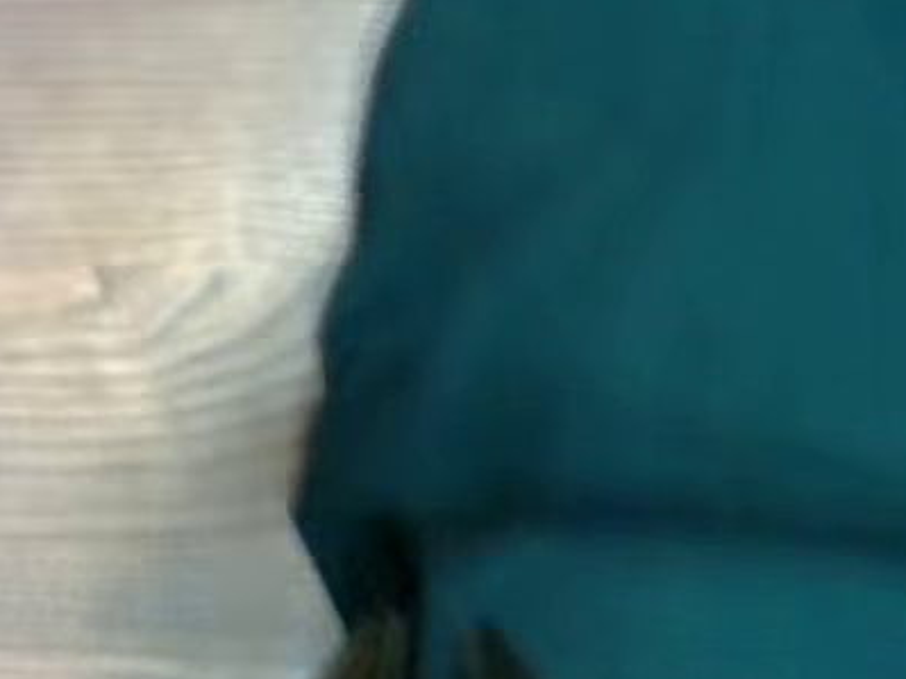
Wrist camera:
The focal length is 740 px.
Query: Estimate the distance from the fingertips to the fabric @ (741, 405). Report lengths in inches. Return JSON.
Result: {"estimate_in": 6.6}
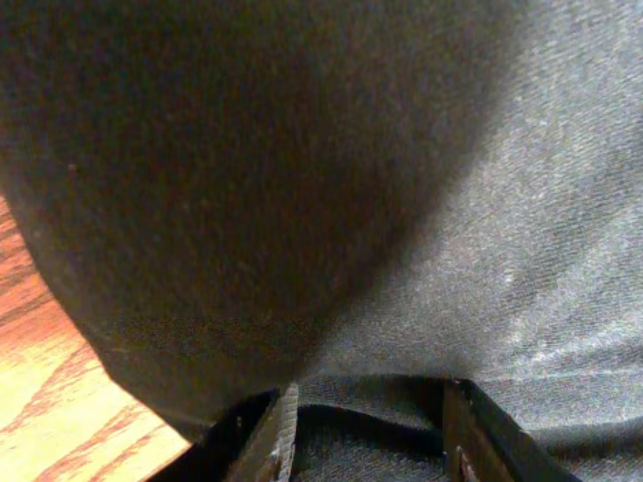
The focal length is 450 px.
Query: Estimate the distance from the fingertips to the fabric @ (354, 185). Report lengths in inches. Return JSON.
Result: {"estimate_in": 1.8}
